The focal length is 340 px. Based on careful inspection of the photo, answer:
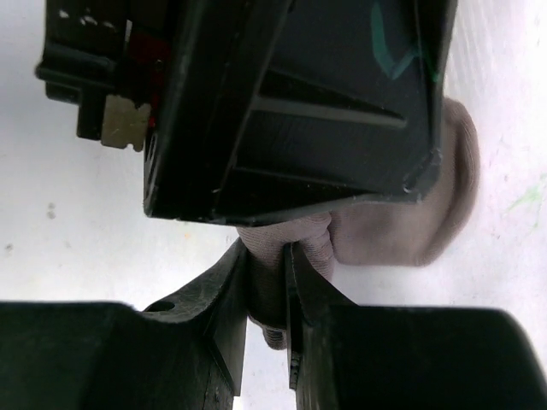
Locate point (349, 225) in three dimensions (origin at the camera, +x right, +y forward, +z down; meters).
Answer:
(0.031, 0.152, 0.010)

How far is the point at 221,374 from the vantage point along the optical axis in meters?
0.069

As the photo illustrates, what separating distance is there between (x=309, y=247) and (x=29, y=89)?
17.4 cm

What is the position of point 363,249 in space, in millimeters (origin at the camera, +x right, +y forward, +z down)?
(38, 154, 21)

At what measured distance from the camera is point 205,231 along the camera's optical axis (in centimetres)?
17.6

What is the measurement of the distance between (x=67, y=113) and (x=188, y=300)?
6.05 inches

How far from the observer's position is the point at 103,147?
178 mm

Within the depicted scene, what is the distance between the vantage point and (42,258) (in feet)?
0.649

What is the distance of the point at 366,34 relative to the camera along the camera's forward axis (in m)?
0.062

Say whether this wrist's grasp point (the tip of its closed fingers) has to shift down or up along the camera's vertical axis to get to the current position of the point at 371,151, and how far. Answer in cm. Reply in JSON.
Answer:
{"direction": "up", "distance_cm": 3.1}

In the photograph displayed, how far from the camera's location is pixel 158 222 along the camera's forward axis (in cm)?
18.0

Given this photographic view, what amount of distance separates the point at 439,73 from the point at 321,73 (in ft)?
0.095

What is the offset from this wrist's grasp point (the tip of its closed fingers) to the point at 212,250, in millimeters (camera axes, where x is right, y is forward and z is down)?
(-31, 28, 7)

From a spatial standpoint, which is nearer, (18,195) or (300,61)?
(300,61)

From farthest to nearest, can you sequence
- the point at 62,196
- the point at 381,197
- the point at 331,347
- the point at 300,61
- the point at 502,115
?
the point at 62,196, the point at 502,115, the point at 381,197, the point at 300,61, the point at 331,347

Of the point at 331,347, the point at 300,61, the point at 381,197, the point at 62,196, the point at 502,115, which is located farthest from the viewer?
the point at 62,196

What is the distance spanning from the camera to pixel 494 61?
139mm

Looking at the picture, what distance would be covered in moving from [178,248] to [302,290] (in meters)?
0.112

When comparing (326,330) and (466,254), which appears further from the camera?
(466,254)

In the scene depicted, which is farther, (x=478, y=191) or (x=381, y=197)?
(x=478, y=191)

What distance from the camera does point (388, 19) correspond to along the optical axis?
0.062 meters

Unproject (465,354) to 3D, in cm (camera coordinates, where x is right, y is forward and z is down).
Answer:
(1.7, 3.1, 1.4)

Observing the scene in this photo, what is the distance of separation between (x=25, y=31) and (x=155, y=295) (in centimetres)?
15.7

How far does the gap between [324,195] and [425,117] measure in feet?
0.103

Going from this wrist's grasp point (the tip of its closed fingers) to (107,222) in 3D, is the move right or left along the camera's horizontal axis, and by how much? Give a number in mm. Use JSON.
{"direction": "left", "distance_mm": 91}

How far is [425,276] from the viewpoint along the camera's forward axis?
15.9 cm

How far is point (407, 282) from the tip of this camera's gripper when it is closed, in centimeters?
7.0
